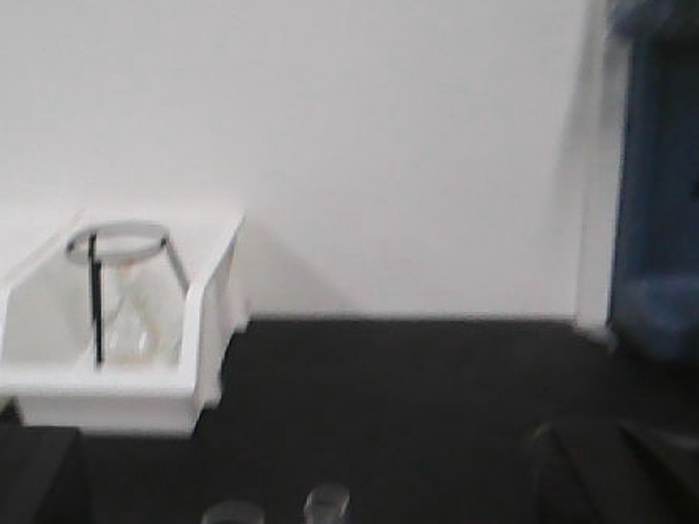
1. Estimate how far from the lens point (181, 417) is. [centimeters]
about 58.0 centimeters
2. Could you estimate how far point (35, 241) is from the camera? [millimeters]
about 748 millimeters
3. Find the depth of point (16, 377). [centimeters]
about 55.3 centimeters
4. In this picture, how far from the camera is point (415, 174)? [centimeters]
about 72.3 centimeters
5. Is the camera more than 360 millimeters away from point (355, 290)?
yep
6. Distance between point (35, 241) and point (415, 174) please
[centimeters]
about 36.9 centimeters
